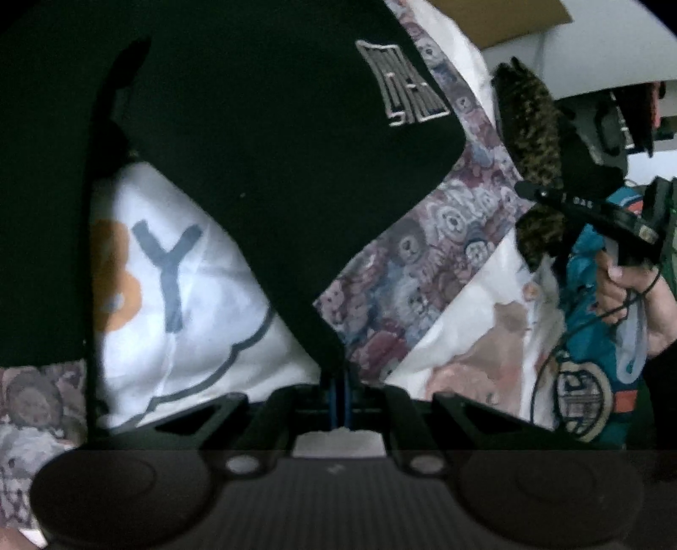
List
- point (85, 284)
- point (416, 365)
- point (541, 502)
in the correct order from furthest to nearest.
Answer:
point (416, 365), point (85, 284), point (541, 502)

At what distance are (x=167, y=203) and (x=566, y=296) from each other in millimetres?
648

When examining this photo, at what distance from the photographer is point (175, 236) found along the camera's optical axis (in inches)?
4.66

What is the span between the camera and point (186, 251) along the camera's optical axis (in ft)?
0.399

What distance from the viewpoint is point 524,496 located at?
0.144ft

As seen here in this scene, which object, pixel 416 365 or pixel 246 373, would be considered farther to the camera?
pixel 416 365

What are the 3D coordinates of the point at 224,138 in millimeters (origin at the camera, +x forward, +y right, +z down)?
(135, -57, -79)

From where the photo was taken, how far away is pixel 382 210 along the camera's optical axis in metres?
0.196

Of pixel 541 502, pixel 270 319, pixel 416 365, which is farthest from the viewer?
pixel 416 365

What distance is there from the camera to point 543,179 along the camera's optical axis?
36.3 centimetres

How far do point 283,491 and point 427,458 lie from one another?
0.032m

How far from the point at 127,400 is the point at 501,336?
0.332 metres

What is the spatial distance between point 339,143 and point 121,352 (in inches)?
6.42

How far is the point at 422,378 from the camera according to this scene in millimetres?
230

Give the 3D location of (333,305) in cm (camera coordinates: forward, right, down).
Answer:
(17.4, -0.2, 0.6)

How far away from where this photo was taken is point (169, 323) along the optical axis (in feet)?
0.382

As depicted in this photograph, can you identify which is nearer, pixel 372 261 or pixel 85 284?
pixel 85 284

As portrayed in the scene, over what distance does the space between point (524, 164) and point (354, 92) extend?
323 millimetres

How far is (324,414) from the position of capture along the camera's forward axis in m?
0.092

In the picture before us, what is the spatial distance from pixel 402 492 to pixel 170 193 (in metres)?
0.136

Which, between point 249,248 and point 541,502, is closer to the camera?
point 541,502

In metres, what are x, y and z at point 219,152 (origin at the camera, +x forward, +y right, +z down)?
(0.134, -0.058, -0.071)

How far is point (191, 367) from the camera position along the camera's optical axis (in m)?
0.122
